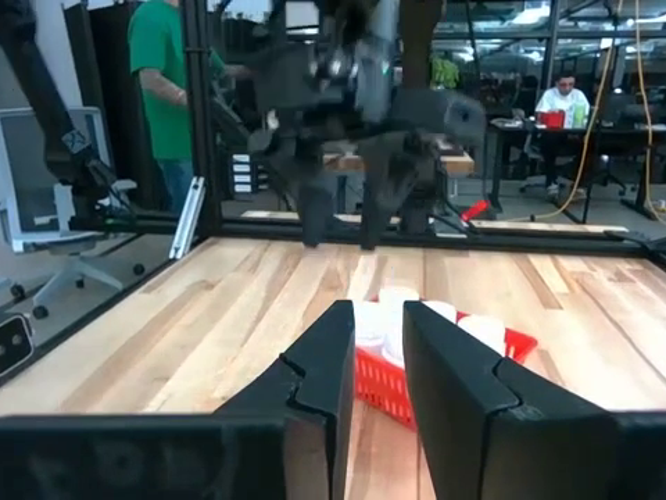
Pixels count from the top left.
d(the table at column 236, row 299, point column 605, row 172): 380.6 centimetres
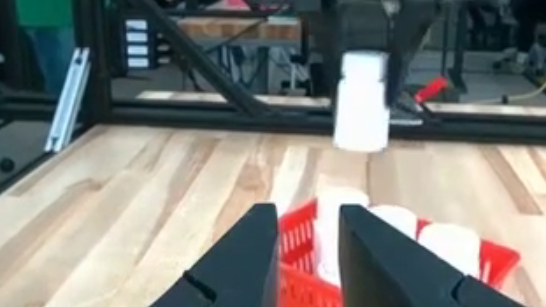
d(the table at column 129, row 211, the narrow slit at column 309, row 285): 25.7 centimetres
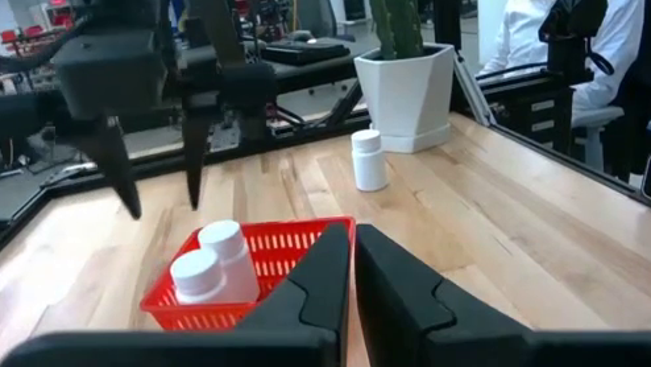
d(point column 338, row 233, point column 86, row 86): 18.0 centimetres
